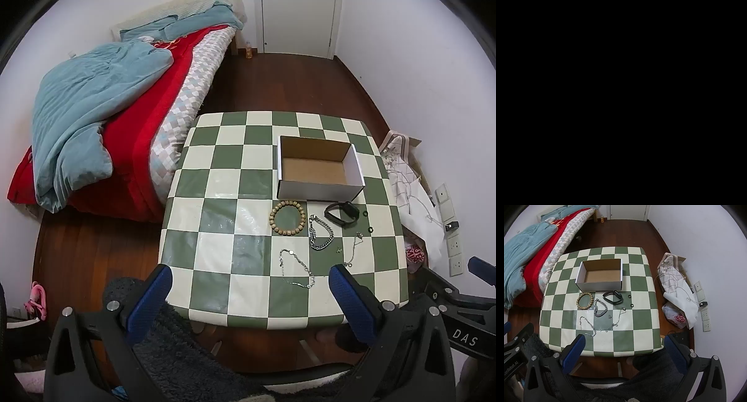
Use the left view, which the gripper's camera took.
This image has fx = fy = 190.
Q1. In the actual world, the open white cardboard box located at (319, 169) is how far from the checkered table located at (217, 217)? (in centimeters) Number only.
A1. 27.1

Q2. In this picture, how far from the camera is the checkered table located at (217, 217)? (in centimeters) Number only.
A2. 40.2

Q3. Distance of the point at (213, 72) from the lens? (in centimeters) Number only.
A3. 76.5

